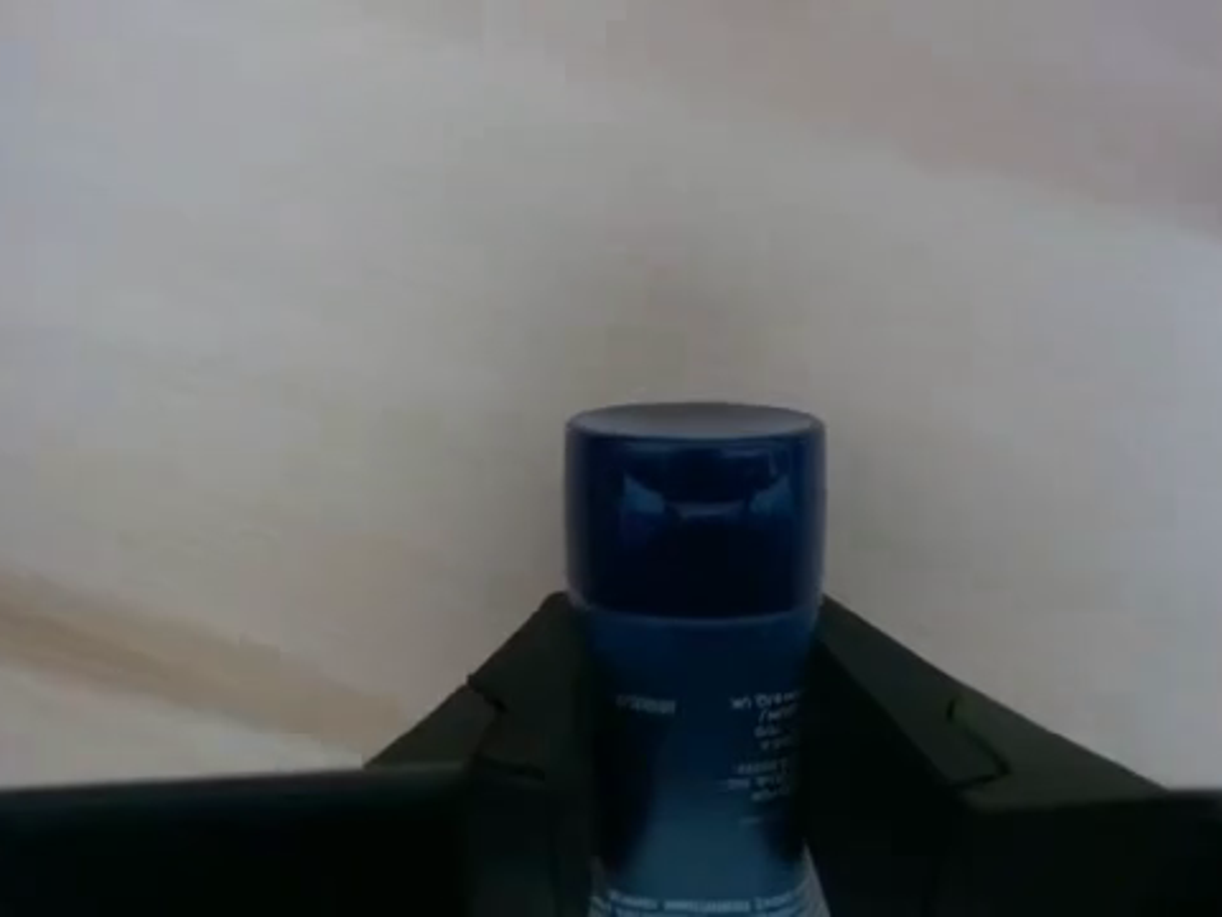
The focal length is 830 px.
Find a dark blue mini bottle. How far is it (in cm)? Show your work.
Position in the image: (698, 551)
Endpoints: (591, 659), (805, 659)
Size in the image = 805 - 591 = 214 px
Actual size ≈ 2.2 cm
Distance from the camera = focal length × actual size / size in the image = 830 × 2.2 / 214 = 8.5 cm
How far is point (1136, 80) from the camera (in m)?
0.097
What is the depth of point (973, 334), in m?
0.102
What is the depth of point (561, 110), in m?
0.098
